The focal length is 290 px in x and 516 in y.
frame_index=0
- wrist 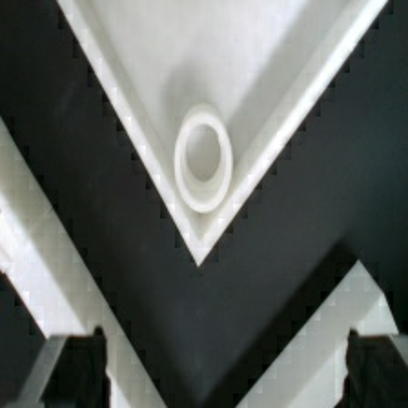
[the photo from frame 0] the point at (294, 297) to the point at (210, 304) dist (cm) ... 6.0
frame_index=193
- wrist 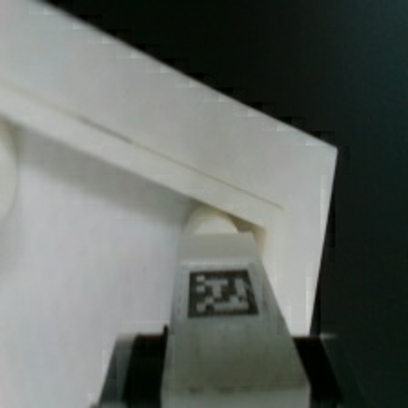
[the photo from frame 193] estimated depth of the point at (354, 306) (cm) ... 16.7
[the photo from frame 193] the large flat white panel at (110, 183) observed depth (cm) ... 14.8
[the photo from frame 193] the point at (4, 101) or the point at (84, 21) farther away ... point at (84, 21)
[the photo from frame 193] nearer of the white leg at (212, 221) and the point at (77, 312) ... white leg at (212, 221)
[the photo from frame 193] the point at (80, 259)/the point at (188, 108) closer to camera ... point at (188, 108)
